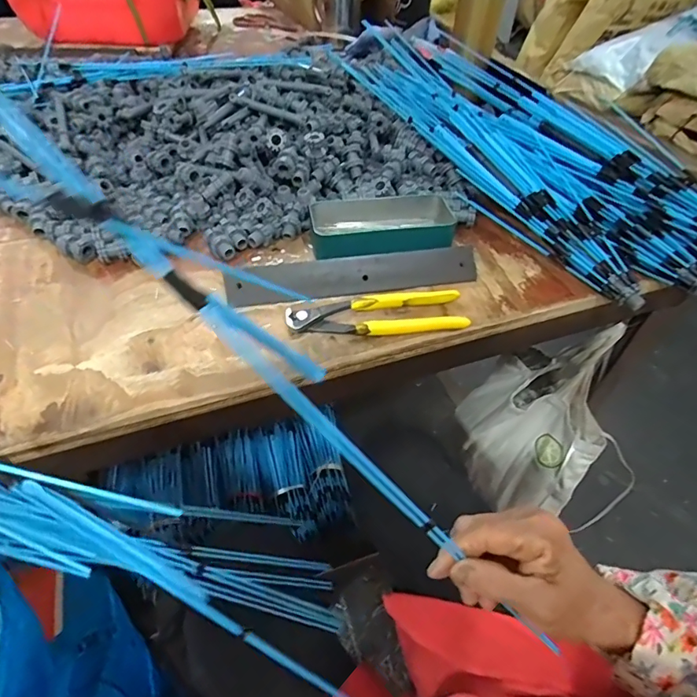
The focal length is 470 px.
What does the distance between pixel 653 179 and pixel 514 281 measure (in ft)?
0.570

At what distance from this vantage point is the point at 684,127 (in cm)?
194.9

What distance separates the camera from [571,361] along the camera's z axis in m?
0.667

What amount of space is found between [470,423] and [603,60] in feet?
6.669

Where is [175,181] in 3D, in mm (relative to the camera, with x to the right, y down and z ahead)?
(-204, -197, 548)

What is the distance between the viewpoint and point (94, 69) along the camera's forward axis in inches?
26.87

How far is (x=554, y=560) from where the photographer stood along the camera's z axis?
286 millimetres

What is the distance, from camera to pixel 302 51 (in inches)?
26.42

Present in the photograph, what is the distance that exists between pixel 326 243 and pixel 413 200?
12.8 cm

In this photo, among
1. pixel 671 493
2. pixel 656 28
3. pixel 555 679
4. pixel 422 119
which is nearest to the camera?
pixel 555 679

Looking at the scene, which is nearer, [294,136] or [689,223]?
[689,223]

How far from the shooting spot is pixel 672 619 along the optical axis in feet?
0.935

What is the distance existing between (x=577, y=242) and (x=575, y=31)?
7.174 ft

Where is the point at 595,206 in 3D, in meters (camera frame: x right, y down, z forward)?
(0.266, -0.153, 0.502)

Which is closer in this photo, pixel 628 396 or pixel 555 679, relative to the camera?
pixel 555 679

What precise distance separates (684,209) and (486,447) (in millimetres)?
469

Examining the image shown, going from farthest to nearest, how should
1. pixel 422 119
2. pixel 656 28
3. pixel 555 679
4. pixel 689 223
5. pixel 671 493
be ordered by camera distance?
pixel 656 28 → pixel 671 493 → pixel 422 119 → pixel 689 223 → pixel 555 679

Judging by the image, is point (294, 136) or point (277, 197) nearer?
point (277, 197)

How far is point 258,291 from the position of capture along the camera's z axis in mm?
460

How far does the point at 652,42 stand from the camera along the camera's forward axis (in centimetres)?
181.2

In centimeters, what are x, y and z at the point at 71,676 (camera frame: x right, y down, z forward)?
(-29.1, 34.3, 48.8)

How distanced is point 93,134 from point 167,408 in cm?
43.3

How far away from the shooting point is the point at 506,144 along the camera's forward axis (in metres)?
0.547
